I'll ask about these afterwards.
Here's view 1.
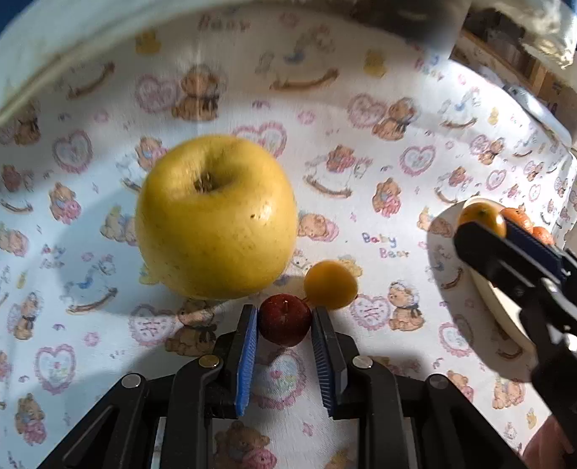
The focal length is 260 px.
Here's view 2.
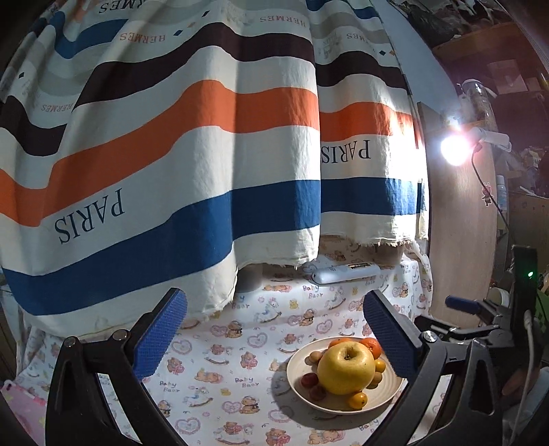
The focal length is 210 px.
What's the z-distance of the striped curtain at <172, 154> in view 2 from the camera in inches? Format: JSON {"answer_in": 8}
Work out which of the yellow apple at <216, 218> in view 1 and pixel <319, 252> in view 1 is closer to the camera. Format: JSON {"answer": "yellow apple at <216, 218> in view 1"}
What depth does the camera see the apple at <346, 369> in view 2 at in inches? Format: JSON {"answer_in": 9}
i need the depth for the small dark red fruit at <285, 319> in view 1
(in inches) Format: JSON {"answer_in": 4}
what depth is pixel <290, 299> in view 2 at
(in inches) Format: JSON {"answer_in": 13}
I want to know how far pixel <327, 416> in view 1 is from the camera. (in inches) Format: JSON {"answer_in": 4}
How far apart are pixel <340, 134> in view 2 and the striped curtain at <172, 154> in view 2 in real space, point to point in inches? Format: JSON {"answer_in": 12}
